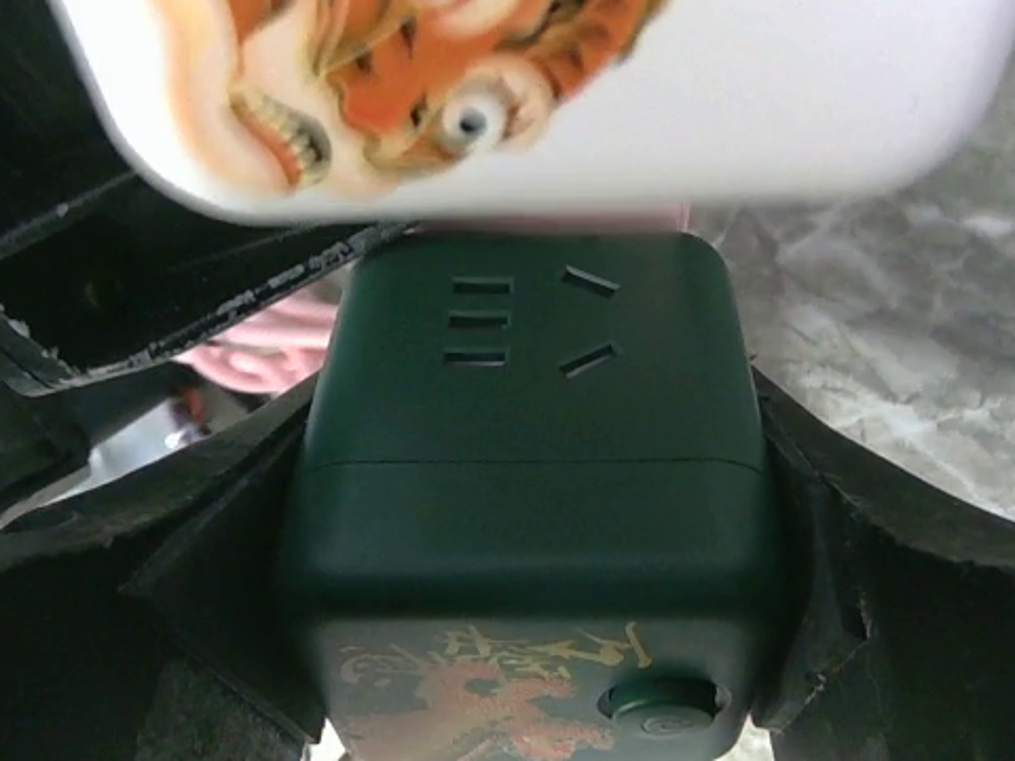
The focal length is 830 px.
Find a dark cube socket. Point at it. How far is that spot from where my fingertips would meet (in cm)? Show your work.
Where the fingertips would meet: pixel (544, 369), depth ≈ 14.9 cm
Dark cube socket: pixel (531, 565), depth ≈ 8.6 cm
Forward = object depth − fingertip depth = 8.6 − 14.9 = -6.3 cm
Right of the fingertips ≈ 0.1 cm
Down from the fingertips ≈ 1.3 cm
Distance = √(forward² + right² + down²) = √((-6.3)² + 0.1² + 1.3²) = 6.4 cm
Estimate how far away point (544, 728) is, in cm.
10.0
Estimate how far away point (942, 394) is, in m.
0.164
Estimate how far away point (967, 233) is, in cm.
14.4
